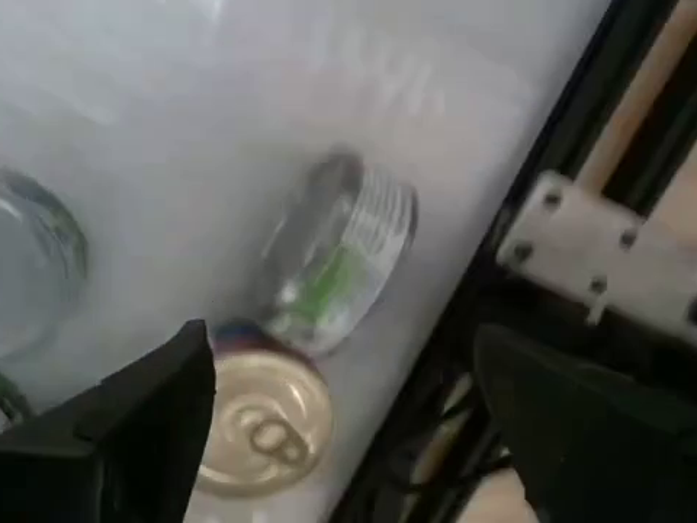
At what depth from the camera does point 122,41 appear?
19.2cm

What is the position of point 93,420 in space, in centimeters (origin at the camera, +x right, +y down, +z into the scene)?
(-3.4, 2.1, 5.9)

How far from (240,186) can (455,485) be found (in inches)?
8.90

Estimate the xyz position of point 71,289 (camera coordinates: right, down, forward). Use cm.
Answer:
(-13.7, 1.4, 22.1)

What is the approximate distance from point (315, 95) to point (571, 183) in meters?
0.137

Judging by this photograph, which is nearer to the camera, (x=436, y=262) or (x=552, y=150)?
(x=552, y=150)

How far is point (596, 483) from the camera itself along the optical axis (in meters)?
0.074

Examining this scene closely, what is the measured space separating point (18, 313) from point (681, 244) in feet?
1.166

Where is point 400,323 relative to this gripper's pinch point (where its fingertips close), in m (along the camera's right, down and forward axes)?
(0.027, 0.017, 0.166)

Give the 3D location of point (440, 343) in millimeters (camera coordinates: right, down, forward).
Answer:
(49, 45, 259)

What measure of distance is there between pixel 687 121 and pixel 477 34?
127mm

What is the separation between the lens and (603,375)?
8.3cm

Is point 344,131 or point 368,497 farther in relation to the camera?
point 368,497

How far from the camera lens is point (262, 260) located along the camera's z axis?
0.796 feet

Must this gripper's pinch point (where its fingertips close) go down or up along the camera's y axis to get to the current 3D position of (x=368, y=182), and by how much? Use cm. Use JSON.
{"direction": "up", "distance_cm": 5.7}

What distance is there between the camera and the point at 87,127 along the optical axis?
0.200 m

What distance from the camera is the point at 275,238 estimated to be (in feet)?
0.789

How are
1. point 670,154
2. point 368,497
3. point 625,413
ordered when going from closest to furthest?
point 625,413 → point 670,154 → point 368,497

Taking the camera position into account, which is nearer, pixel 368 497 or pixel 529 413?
pixel 529 413

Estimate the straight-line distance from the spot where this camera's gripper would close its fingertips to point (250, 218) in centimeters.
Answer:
14.0

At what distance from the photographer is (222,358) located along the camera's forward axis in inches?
8.09

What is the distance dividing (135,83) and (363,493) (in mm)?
266

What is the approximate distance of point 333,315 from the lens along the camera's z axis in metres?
0.227

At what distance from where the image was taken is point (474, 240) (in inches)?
10.59

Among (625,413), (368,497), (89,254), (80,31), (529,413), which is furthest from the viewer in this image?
(368,497)

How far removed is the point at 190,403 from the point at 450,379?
20.8cm

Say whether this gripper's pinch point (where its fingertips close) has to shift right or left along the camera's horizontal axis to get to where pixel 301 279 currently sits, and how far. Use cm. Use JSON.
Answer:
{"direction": "left", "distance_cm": 2.6}
